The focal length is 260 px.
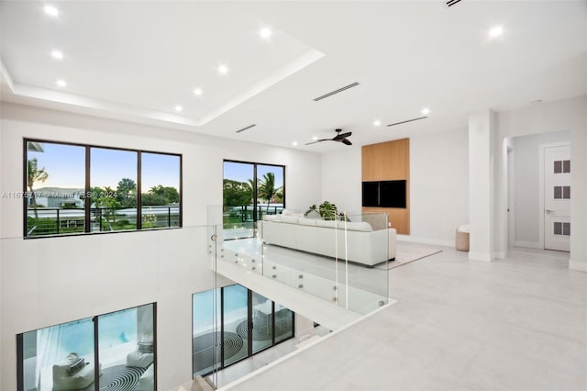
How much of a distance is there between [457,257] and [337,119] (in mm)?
3702

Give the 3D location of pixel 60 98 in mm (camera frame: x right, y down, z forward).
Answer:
(-4084, -1700, 4598)

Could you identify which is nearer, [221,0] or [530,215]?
[221,0]

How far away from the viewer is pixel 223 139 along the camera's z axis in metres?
7.18

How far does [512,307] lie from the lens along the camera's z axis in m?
2.79

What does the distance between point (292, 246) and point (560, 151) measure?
6.48m

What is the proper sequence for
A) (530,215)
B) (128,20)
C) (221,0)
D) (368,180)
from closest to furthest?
(221,0) → (128,20) → (530,215) → (368,180)

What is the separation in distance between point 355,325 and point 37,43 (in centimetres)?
485

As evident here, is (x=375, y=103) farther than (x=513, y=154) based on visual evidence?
No

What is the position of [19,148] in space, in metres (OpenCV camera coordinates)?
(-4.83, -0.83, 4.61)

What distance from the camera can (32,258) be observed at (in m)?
3.90

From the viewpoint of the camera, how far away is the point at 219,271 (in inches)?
168

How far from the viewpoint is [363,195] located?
27.6 ft

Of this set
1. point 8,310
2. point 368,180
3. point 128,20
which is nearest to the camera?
point 128,20

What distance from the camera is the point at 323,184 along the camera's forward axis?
9609mm

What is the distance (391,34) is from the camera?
264 centimetres

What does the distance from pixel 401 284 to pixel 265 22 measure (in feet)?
11.6

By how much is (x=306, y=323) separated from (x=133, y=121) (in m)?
6.73

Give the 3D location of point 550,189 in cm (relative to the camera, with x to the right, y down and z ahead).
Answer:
(586, -14, 596)

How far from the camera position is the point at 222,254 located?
4.44 m

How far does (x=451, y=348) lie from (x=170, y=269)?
495cm

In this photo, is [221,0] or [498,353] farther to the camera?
[221,0]

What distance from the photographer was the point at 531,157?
621cm
